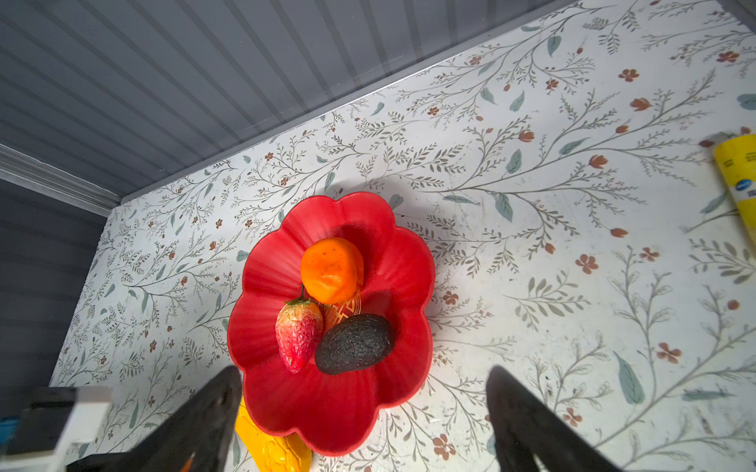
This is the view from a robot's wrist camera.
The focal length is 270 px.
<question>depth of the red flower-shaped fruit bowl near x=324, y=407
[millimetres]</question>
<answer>268</answer>
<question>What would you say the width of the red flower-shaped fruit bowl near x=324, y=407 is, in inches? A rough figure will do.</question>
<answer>10</answer>
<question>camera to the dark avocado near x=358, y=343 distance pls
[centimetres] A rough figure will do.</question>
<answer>26</answer>
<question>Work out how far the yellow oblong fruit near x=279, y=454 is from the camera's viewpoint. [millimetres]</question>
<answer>255</answer>
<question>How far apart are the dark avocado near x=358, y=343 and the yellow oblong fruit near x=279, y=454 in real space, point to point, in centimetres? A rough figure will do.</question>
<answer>13</answer>
